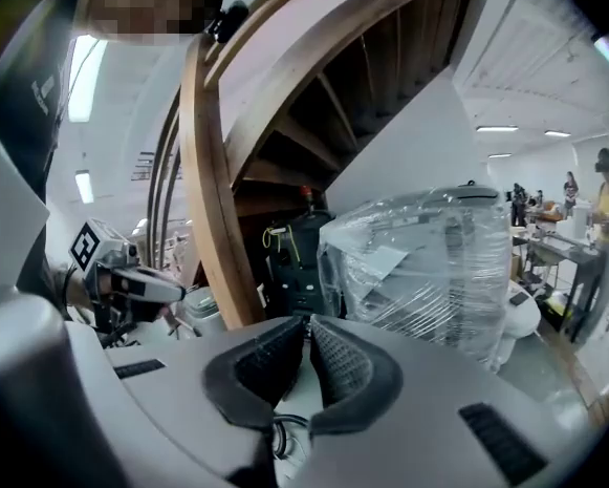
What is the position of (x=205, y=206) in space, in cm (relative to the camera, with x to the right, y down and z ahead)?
(-39.5, -14.9, 56.1)

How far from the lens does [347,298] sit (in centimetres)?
59.5

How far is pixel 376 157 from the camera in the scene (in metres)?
1.48

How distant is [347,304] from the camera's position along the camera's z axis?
0.61 m

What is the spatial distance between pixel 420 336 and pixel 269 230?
1062mm

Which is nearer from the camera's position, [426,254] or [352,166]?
[426,254]

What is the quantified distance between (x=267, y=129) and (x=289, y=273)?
994 mm

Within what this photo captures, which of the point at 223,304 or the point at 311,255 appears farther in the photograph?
the point at 311,255

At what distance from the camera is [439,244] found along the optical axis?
1.170ft

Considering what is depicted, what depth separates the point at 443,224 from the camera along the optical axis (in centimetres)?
34.7

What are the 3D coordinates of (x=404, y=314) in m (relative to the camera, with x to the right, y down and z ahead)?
(0.317, 0.227, 0.434)

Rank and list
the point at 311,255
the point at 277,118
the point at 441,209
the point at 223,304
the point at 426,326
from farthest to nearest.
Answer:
the point at 311,255 → the point at 223,304 → the point at 277,118 → the point at 426,326 → the point at 441,209

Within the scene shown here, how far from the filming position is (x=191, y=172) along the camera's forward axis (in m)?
0.55

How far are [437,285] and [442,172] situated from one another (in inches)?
63.09

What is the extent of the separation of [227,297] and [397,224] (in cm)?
70.4

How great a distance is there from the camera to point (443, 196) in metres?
0.36

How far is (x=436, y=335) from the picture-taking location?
39.9 cm

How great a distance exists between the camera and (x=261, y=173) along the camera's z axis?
0.81 metres

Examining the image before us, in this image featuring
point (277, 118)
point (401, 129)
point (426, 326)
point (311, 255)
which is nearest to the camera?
point (426, 326)

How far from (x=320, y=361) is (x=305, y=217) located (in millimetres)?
1092

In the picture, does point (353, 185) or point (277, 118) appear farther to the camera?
point (353, 185)

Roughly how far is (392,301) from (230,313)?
675mm

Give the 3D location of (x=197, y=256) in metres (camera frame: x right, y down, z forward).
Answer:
(-0.743, 0.093, 0.977)
